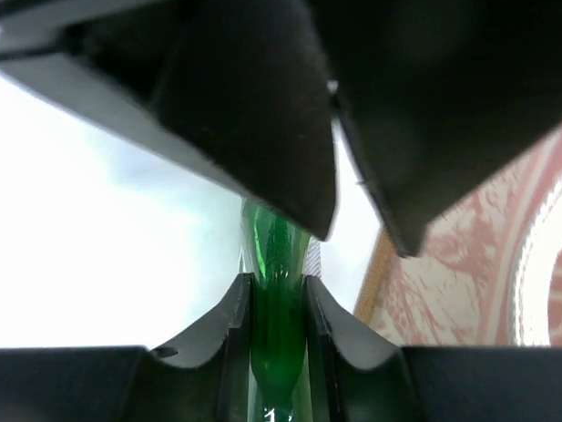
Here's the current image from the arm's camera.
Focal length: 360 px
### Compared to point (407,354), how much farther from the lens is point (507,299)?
roughly 10.1 centimeters

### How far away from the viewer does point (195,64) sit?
roughly 5.6 centimeters

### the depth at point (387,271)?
roughly 23.4 centimeters

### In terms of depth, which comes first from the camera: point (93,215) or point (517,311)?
point (517,311)

